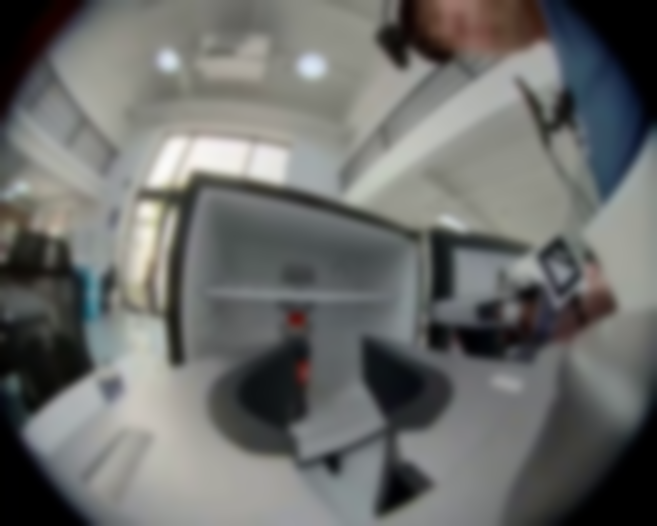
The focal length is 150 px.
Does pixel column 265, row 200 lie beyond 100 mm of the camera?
yes
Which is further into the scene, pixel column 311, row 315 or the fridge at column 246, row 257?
I think pixel column 311, row 315.
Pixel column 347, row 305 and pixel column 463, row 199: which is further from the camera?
pixel column 463, row 199
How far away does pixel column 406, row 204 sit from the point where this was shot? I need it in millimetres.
The camera is 2547 mm from pixel column 406, row 204.
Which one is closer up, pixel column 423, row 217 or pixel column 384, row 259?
That's pixel column 384, row 259.
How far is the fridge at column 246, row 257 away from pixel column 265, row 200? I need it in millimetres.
About 209 mm.
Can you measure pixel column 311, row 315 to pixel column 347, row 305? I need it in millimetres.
Around 114 mm, point to point.
